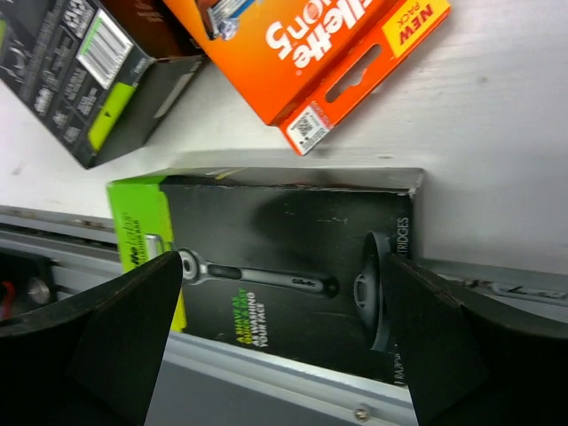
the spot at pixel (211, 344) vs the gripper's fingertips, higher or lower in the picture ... lower
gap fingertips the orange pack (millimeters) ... 104
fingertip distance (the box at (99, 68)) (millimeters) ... 138
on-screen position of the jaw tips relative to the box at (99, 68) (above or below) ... below
